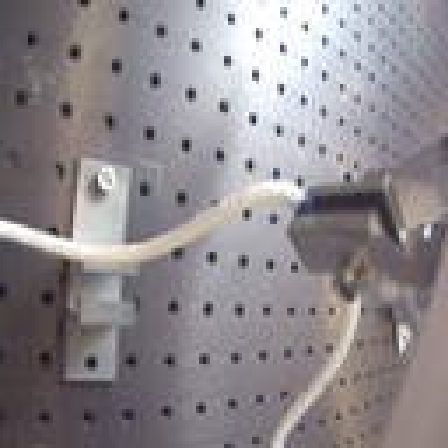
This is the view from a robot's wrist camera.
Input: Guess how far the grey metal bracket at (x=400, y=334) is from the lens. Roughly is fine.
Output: 371 millimeters.
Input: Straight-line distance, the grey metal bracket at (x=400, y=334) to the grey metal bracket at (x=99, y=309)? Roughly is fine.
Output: 332 millimeters.
